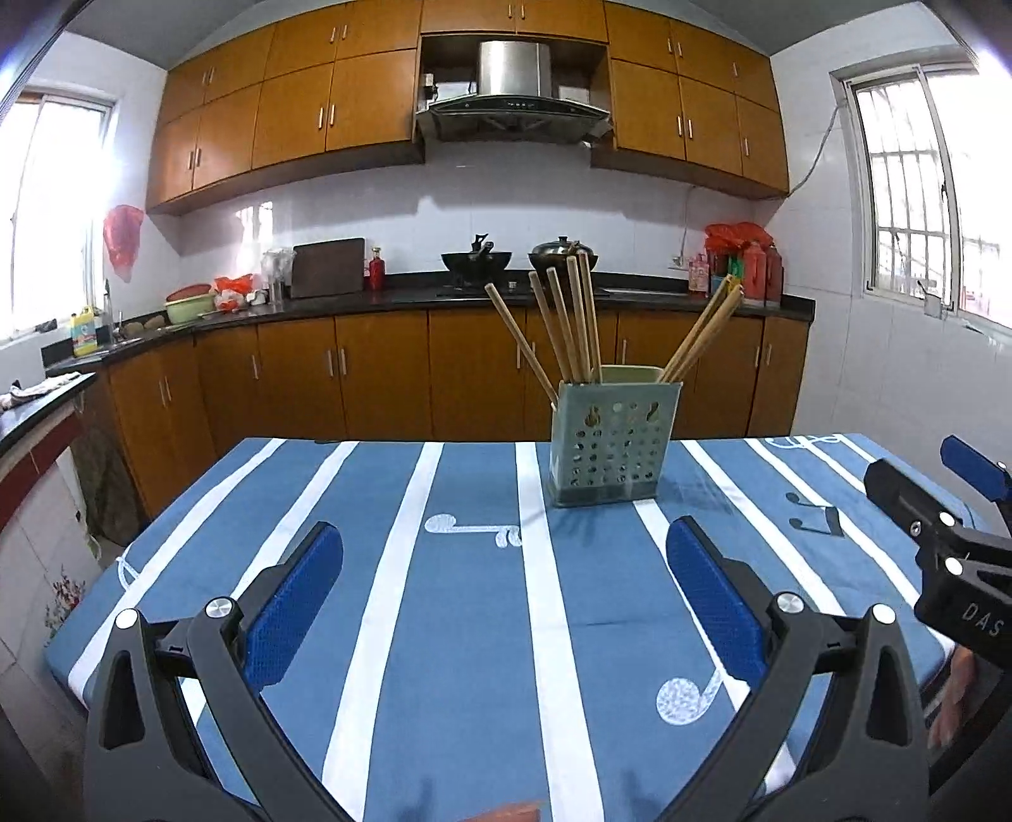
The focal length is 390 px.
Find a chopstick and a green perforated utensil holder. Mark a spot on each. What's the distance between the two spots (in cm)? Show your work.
Chopstick: at (570, 261), depth: about 28.2 cm
Green perforated utensil holder: at (609, 426), depth: about 39.0 cm
Difference in the image plane: about 14.2 cm
Depth difference = 39.0 - 28.2 = 10.8 cm
Distance = sqrt(difference in the image plane^2 + depth difference^2) = sqrt(14.2^2 + 10.8^2) = 17.8 cm
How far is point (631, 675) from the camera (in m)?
0.216
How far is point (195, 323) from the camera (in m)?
1.411
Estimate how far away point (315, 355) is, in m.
1.458
